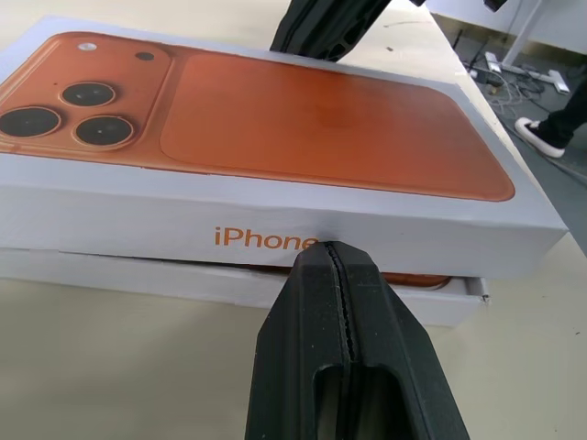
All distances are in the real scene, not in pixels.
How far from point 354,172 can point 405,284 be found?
0.138 ft

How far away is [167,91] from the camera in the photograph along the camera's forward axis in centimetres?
11.8

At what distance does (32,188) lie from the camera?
8.4 centimetres

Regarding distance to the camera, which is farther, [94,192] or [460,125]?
[460,125]

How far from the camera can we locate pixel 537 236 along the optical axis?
10.2 centimetres

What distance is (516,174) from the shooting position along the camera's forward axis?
118 mm

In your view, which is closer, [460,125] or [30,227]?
[30,227]

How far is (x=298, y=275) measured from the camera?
3.05 inches

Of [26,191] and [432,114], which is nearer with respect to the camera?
[26,191]

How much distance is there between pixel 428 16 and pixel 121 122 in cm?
41.4

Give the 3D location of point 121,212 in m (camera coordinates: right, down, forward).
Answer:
(-0.043, -0.002, 0.089)

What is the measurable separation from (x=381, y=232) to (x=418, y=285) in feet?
0.11

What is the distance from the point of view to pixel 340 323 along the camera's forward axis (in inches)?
2.48

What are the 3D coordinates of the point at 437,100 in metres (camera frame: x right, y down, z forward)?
(0.061, -0.051, 0.152)

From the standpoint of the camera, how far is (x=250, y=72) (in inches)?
5.37

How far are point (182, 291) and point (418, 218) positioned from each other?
7.4cm

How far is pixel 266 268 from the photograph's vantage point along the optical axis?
4.33 inches

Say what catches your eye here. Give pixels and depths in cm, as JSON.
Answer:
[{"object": "thin orange strip", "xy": [417, 279], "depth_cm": 11.6}, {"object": "white box", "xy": [183, 280], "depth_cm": 11.0}]
